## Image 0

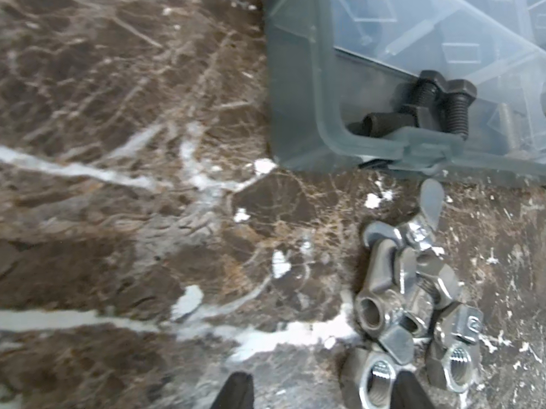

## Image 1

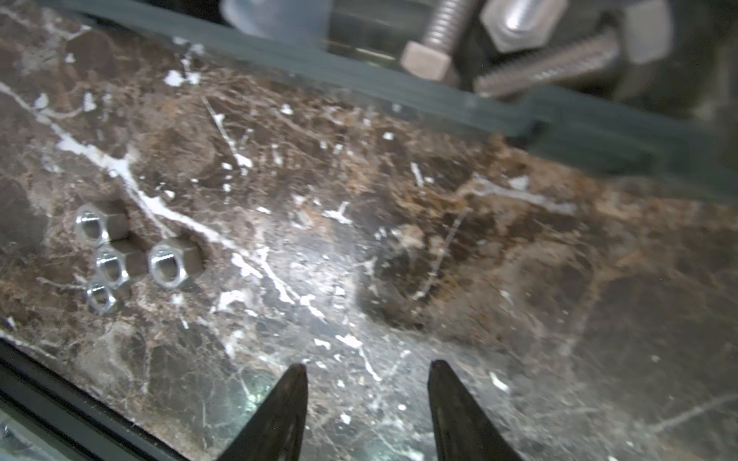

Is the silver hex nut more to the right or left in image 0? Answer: right
